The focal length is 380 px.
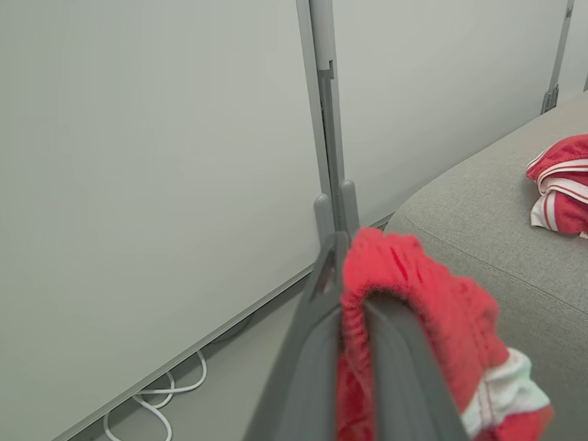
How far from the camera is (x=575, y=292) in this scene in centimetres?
34.6

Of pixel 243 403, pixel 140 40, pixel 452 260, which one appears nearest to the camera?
pixel 452 260

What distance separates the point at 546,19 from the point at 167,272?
1.31 metres

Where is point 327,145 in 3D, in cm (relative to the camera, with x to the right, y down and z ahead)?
(7.1, -15.6, 77.5)

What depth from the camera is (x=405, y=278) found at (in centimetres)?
7.7

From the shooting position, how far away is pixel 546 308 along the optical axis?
359 mm

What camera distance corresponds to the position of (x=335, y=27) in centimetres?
65.6

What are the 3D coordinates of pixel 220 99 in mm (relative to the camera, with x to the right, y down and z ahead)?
(-108, -183, 589)

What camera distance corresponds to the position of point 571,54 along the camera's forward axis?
45.28 inches

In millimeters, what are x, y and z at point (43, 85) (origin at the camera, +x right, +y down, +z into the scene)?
(-278, -152, 465)

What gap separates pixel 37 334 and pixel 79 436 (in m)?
0.28

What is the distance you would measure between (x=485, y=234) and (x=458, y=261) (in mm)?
48

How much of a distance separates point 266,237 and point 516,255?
18.32 inches

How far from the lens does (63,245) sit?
0.54m

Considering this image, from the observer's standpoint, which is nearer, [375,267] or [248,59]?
[375,267]

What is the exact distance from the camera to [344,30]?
0.67 metres

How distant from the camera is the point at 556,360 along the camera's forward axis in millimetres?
353

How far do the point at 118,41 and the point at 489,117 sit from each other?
3.365 ft

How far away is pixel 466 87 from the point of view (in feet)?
3.12

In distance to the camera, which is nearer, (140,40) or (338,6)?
(140,40)

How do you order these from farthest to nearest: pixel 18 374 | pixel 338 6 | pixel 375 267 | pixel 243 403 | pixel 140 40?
pixel 243 403 → pixel 338 6 → pixel 18 374 → pixel 140 40 → pixel 375 267

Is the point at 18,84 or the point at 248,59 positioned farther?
the point at 248,59

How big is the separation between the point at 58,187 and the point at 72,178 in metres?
0.02
